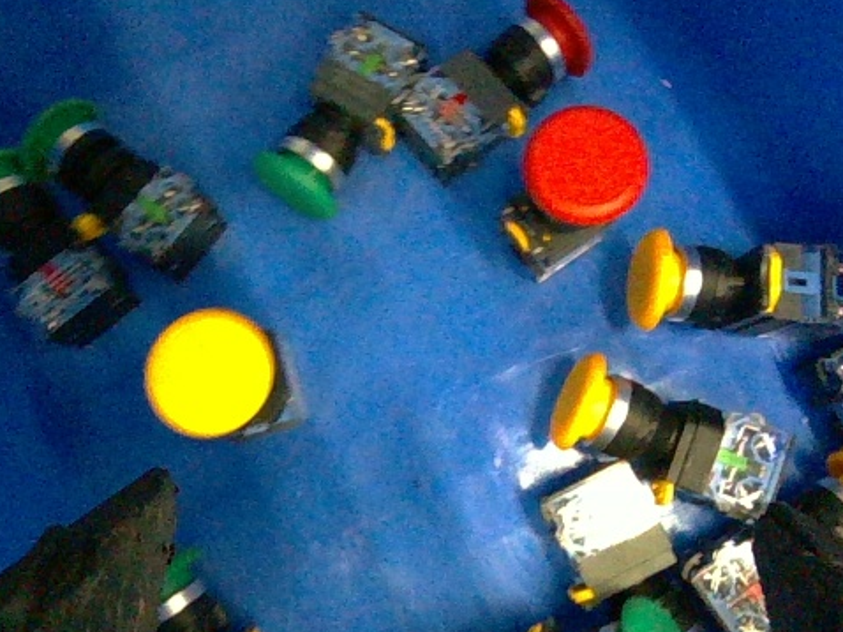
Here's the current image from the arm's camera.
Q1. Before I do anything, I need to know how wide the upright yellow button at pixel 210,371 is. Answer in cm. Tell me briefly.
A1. Something like 3.7 centimetres.

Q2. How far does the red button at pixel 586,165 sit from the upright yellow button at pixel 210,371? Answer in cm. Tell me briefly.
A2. That's roughly 13.2 centimetres.

